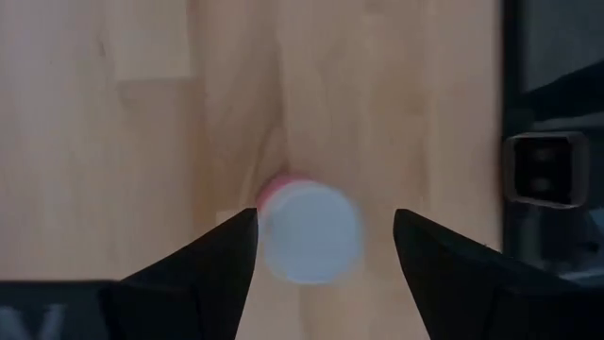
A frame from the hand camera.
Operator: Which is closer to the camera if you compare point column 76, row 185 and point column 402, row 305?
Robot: point column 76, row 185
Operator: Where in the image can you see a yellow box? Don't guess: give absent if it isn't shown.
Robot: absent
